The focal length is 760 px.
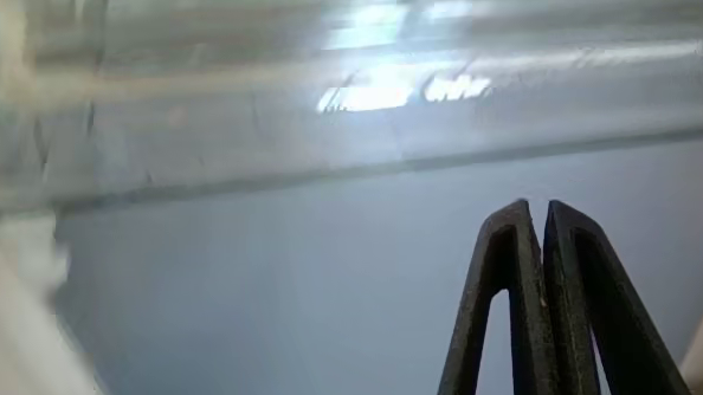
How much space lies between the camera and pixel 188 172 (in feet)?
1.81

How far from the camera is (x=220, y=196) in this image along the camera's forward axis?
0.57m

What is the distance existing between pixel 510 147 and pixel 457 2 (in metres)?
0.12

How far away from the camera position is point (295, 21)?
51.4 centimetres

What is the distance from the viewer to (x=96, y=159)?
0.54 metres

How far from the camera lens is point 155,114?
0.52 meters

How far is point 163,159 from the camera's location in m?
0.54

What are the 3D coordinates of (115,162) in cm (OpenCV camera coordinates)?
(-15.4, -2.2, 54.0)

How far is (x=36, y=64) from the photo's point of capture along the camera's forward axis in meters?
0.50

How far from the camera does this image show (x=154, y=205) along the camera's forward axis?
0.57 meters

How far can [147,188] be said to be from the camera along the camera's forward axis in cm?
55.7

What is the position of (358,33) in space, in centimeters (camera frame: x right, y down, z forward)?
(0.6, -10.6, 51.2)

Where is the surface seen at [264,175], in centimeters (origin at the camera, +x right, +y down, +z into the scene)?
(-6.0, -1.5, 56.2)
